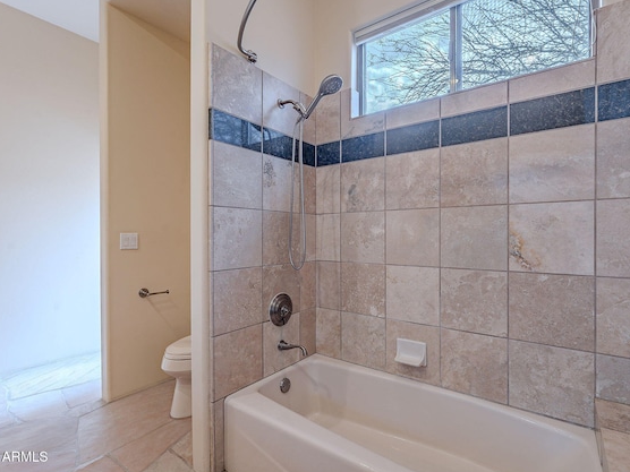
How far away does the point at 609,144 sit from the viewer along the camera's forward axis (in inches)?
42.2

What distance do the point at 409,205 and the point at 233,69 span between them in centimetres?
110

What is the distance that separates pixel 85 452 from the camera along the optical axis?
1550 millimetres

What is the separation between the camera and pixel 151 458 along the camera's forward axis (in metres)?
1.48

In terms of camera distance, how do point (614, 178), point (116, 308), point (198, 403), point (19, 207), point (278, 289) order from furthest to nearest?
1. point (19, 207)
2. point (116, 308)
3. point (278, 289)
4. point (198, 403)
5. point (614, 178)

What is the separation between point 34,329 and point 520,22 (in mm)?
4045

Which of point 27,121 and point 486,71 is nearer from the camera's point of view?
point 486,71

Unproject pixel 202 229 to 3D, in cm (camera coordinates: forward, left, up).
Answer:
(134, 50, 3)

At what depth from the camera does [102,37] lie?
206 cm

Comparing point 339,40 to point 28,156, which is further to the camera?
point 28,156

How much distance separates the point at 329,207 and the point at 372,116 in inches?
23.3

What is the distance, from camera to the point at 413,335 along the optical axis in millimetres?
1532

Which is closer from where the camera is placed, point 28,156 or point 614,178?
point 614,178

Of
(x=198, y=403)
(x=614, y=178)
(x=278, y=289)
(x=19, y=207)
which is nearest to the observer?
(x=614, y=178)

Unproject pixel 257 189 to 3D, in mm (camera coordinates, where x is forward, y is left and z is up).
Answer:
(1540, 291, 241)

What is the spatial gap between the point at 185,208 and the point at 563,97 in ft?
8.28

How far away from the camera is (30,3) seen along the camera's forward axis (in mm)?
2491

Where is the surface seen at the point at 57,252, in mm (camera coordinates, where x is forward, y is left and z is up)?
(2768, 2313, -153)

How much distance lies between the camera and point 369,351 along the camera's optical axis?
5.56ft

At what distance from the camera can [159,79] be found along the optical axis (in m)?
2.35

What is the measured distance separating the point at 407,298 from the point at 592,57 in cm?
128

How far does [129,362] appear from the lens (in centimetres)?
214

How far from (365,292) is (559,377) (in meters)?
0.93
